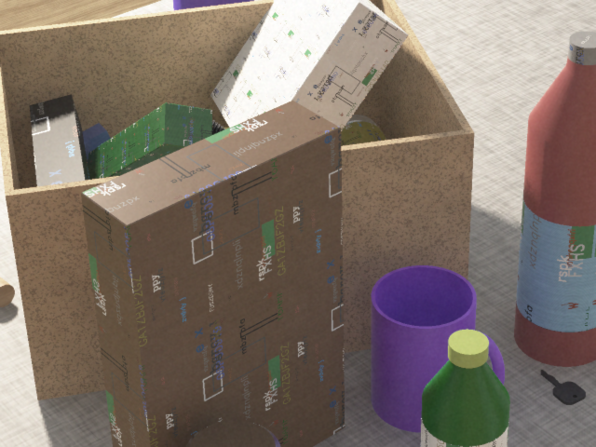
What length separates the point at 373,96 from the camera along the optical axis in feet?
5.35

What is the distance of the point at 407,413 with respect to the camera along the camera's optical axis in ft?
4.36

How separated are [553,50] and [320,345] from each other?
0.77 m

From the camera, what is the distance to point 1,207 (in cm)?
164.9

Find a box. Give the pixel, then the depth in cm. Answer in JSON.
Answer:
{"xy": [223, 284], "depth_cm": 116.2}

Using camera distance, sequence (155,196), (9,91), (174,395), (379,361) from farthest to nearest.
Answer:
(9,91)
(379,361)
(174,395)
(155,196)

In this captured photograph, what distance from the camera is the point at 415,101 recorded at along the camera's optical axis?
148.3 centimetres

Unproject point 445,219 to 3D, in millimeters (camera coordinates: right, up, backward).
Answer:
(131, 4, -1370)

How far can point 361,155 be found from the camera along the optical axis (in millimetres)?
1314

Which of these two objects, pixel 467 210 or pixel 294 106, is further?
pixel 467 210

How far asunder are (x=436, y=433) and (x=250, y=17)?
54.9 cm

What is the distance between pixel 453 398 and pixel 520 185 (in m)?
0.55

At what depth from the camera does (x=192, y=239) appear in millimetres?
1119

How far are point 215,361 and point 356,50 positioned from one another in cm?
33.4

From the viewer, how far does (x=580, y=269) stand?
1.34 m

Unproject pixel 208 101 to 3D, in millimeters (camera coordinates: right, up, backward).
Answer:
(-93, 126, -1591)

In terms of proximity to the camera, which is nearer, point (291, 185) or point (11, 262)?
point (291, 185)

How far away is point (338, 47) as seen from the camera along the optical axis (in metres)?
1.36
